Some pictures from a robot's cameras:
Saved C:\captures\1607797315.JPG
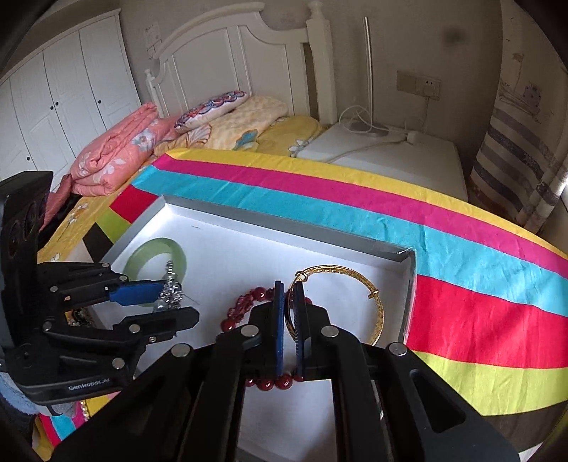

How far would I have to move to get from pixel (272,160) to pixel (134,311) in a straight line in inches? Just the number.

11.1

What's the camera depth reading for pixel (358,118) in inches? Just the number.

29.7

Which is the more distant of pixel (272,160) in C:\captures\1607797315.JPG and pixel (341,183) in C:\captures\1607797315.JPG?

pixel (272,160) in C:\captures\1607797315.JPG

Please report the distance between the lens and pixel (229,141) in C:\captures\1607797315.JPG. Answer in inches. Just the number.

28.9

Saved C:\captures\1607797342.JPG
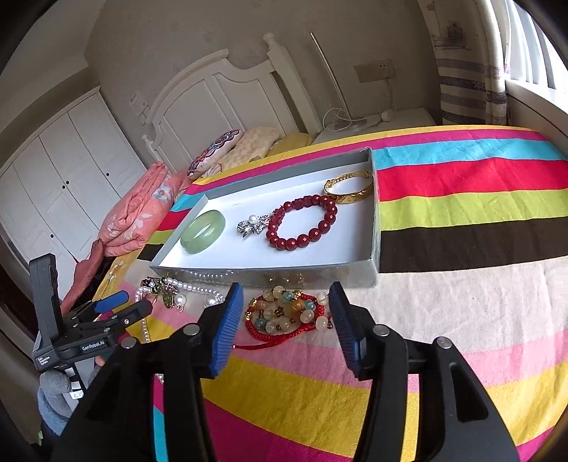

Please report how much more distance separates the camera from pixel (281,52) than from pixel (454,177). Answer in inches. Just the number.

22.1

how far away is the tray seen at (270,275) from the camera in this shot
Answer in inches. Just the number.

6.7

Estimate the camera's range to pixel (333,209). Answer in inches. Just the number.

8.5

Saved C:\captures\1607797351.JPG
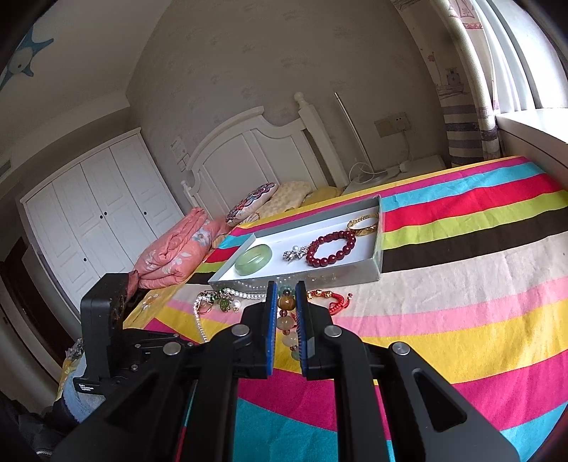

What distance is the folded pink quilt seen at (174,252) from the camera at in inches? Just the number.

45.4

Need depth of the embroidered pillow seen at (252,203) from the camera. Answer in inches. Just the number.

45.7

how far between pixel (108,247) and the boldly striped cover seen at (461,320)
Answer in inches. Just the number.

99.1

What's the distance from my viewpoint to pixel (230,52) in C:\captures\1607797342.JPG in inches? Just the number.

33.0

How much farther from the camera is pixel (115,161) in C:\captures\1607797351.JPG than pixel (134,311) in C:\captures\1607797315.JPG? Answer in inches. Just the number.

63.7

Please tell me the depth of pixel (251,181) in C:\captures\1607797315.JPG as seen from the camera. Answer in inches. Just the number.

11.7

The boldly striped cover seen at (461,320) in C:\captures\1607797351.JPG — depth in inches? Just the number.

4.9

